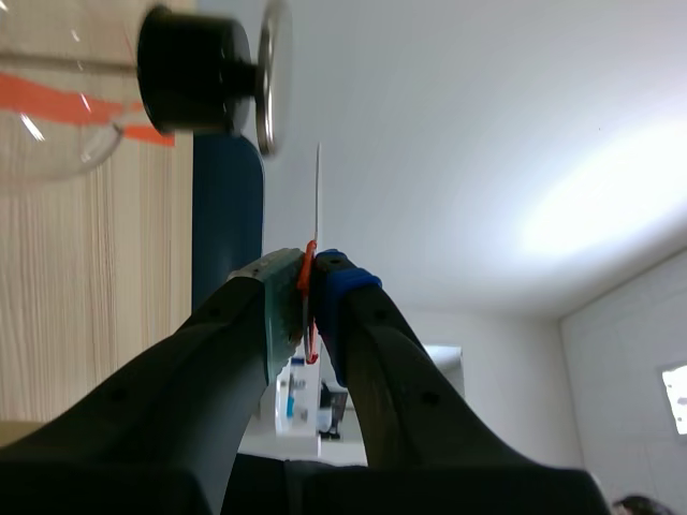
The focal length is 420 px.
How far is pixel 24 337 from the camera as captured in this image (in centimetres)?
24.3

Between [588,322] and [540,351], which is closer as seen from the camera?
[588,322]

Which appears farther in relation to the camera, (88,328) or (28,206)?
(88,328)

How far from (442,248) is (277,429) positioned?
1.328 m

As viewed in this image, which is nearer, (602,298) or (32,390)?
(32,390)

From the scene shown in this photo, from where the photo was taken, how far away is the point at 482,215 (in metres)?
1.737

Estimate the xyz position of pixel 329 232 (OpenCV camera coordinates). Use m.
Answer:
(-0.098, -0.104, 1.949)

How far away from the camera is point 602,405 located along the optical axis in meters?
2.288

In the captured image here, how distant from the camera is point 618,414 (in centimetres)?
216.6

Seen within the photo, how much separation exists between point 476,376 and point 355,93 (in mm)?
2030

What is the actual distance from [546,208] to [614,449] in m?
1.438

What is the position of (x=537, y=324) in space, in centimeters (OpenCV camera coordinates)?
(122.9, 45.8, 274.7)

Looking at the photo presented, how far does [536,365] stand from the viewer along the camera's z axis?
2.646 m

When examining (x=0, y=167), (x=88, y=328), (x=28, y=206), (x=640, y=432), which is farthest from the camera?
(x=640, y=432)

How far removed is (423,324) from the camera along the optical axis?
276.0 cm

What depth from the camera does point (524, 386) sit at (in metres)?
2.595

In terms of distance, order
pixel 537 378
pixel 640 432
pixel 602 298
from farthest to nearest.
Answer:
pixel 537 378, pixel 602 298, pixel 640 432

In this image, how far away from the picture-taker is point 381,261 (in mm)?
2185

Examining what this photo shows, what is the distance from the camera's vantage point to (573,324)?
2.599m

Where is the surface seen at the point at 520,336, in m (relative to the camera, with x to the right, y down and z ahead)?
(1.104, 0.530, 2.721)

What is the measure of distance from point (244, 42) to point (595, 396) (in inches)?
109.30

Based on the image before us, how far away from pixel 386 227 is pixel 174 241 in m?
1.449

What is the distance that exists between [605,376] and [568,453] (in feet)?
1.764
